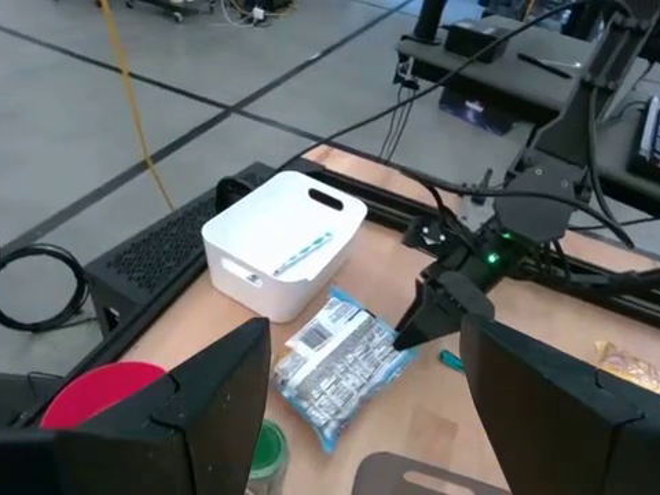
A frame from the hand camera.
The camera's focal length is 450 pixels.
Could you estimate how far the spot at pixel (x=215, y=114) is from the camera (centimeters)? 284.0 cm
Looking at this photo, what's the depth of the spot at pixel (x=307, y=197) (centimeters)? 64.4 cm
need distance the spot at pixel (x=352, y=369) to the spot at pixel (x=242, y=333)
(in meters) 0.365 m
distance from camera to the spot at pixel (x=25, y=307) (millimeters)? 1491 mm
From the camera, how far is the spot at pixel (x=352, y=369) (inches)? 17.4 in
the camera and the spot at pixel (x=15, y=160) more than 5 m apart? no
